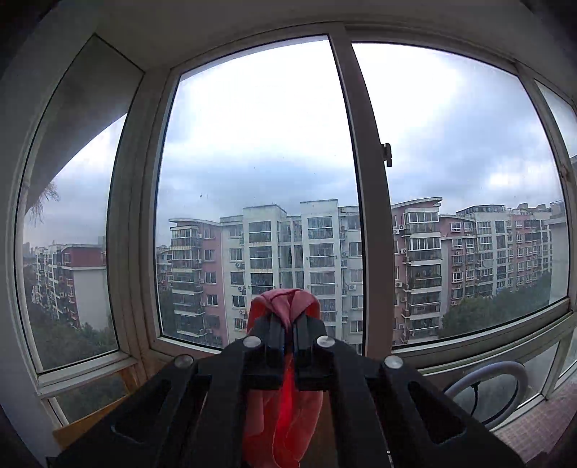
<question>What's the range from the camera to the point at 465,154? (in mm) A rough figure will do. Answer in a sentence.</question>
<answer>It's roughly 441 mm from the lens.</answer>
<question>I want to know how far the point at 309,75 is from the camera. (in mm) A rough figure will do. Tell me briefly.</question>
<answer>Roughly 530 mm.</answer>
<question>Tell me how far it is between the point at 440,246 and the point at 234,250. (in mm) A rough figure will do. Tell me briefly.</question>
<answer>Close to 520 mm.</answer>
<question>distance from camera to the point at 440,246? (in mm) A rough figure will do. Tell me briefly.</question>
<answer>Approximately 456 mm.</answer>
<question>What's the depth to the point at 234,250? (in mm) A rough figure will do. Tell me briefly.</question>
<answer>Roughly 547 mm from the viewpoint.</answer>
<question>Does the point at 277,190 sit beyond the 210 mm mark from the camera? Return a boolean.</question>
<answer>True</answer>
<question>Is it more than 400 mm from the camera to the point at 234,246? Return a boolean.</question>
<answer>True</answer>
